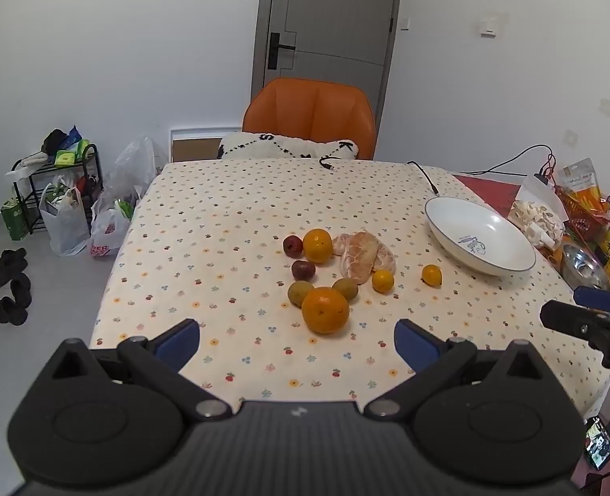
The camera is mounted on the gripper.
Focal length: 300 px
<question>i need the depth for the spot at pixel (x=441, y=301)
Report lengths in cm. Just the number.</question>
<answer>32.5</answer>
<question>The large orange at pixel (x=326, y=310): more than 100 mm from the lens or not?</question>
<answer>Yes.</answer>
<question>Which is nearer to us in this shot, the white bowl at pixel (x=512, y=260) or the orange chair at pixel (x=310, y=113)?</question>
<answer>white bowl</answer>
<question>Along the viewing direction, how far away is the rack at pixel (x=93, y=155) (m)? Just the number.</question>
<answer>1.418</answer>
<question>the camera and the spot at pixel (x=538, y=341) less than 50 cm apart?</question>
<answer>Yes.</answer>
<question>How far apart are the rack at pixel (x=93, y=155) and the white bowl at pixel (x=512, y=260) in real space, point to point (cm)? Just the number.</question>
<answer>201.8</answer>
